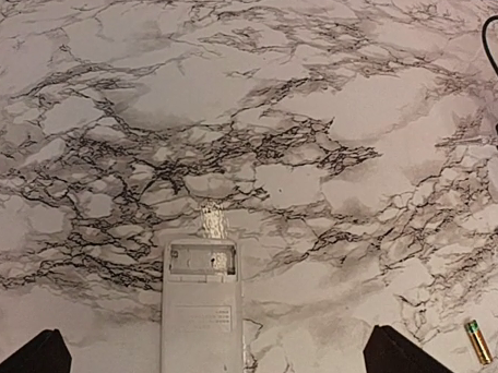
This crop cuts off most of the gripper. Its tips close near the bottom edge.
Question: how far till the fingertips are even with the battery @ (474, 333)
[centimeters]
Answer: 9.7 cm

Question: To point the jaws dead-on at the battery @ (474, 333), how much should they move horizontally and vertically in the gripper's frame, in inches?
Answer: Right by 8.8 in; down by 5.7 in

